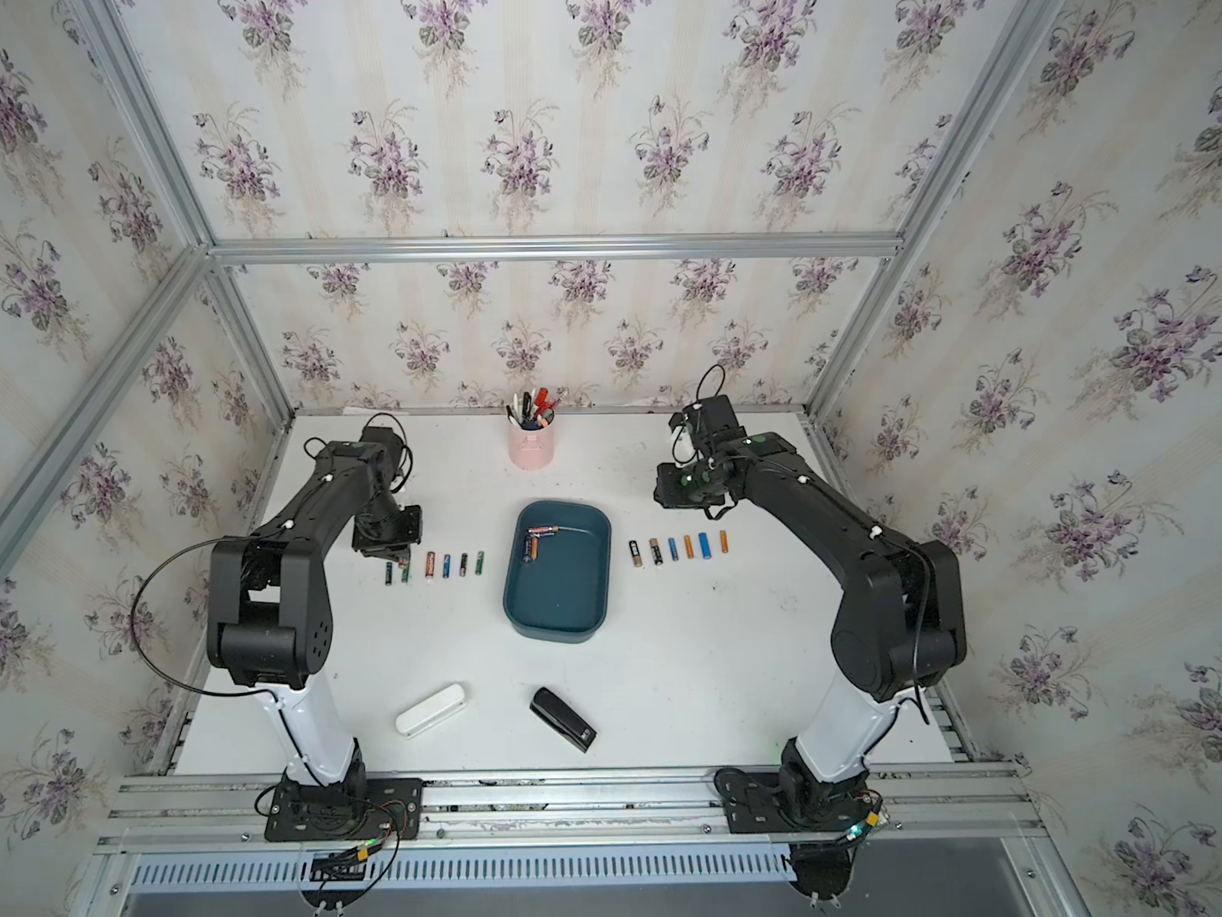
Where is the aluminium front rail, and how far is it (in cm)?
(981, 806), 75.5 cm
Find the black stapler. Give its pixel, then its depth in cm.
(570, 728), 78.6 cm
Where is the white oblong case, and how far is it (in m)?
(413, 719), 0.789 m
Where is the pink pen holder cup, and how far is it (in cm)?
(530, 452), 109.3 cm
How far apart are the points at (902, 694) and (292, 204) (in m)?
1.06
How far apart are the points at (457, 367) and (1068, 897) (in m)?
1.22
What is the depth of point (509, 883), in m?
0.70
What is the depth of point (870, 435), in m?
1.10
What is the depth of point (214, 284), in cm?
98.6
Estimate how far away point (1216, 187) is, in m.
0.58
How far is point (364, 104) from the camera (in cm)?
82.0
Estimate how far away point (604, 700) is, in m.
0.84
